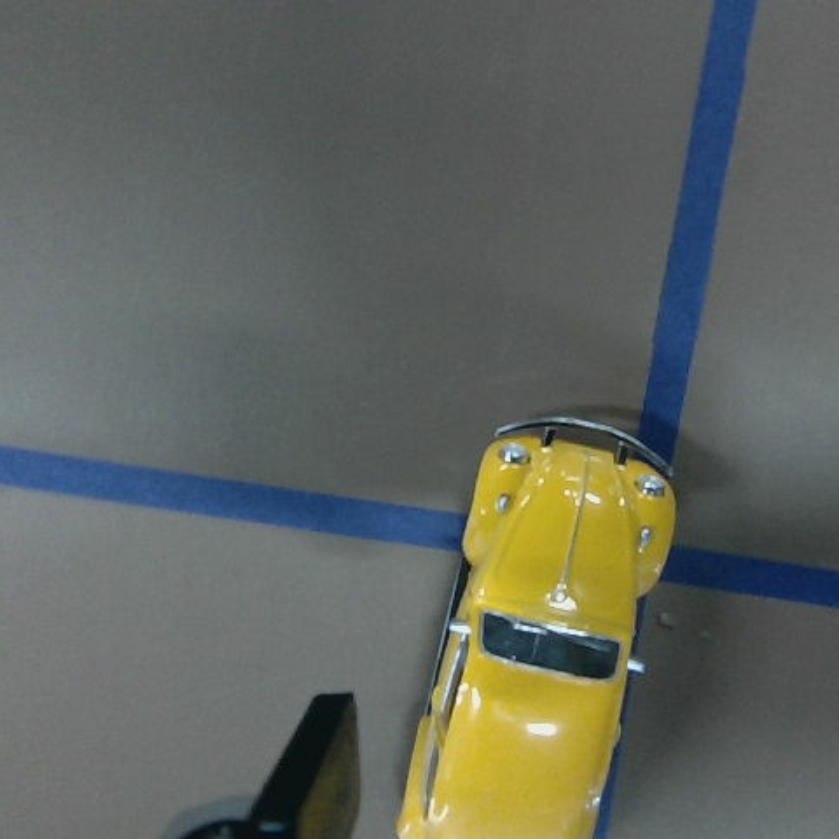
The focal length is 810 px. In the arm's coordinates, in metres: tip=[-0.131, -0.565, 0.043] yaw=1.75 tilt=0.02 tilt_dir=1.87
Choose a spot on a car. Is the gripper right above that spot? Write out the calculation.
Car: pixel (574, 507)
Spot straight below the gripper: (595, 702)
Offset right in the picture ~ -0.002 m
Offset up in the picture ~ 0.038 m
Picture right, in the arm's axes = (cos(yaw), sin(yaw)) = (cos(1.75), sin(1.75)) = (-0.178, 0.984)
Picture up, in the arm's axes = (-sin(yaw), cos(yaw)) = (-0.984, -0.178)
Move = offset right * picture right + offset up * picture up = -0.002 * (-0.178, 0.984) + 0.038 * (-0.984, -0.178) = (-0.037, -0.009) m
Goal = tip + move = (-0.131, -0.565) + (-0.037, -0.009) = (-0.168, -0.574) m
Distance to move = sqrt((-0.037)**2 + (-0.009)**2) = 0.038 m
Lined up (within 0.02 m)? 0.038 >= 0.02, so no
